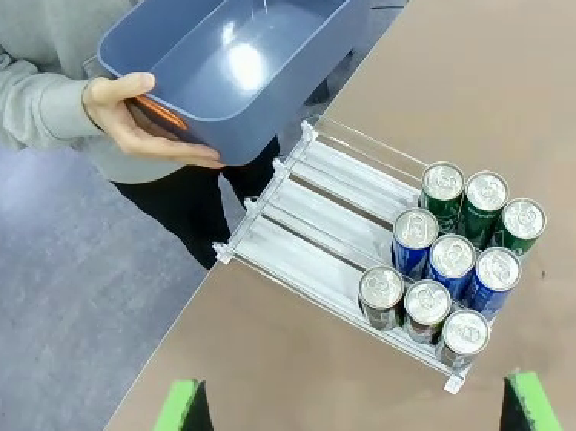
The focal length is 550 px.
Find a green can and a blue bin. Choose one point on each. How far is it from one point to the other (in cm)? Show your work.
Green can: pixel (486, 190), depth ≈ 63.4 cm
Blue bin: pixel (254, 22), depth ≈ 64.8 cm
Offset in the image plane ≈ 34.8 cm
Depth offset = 64.8 − 63.4 = 1.4 cm
Distance = √(offset in the image plane² + depth offset²) = √(34.8² + 1.4²) = 34.8 cm
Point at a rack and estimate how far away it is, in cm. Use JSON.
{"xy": [318, 226], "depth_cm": 77.8}
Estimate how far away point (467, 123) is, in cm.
83.9
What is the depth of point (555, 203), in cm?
77.6
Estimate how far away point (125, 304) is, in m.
1.686
